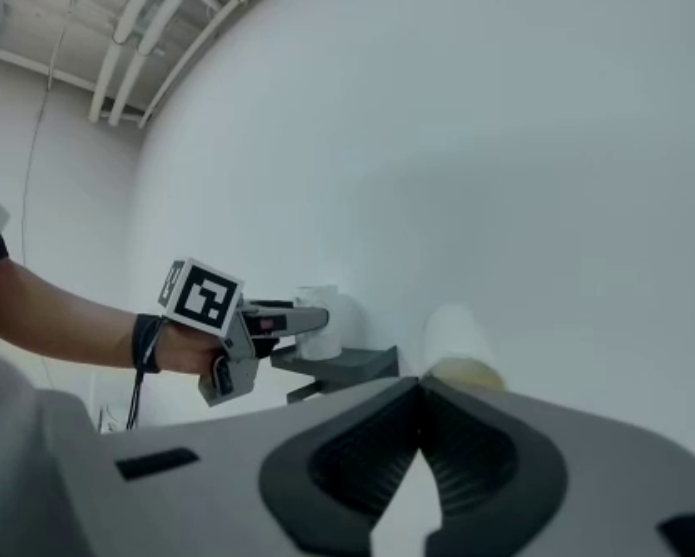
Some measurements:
The front-to-back separation from the spot at (622, 134) back to the spot at (347, 54) is 10 in.
The front-to-back separation from the spot at (554, 294) back to the spot at (415, 92) is 4 in.
The distance between the lens and the holder at (354, 367) is 12 in.
As far as I can tell, the spot at (242, 371) is 12 in from the camera.
The spot at (507, 112) is at a depth of 10 in.
The spot at (242, 371) lies at a distance from the spot at (347, 54) of about 23 in.
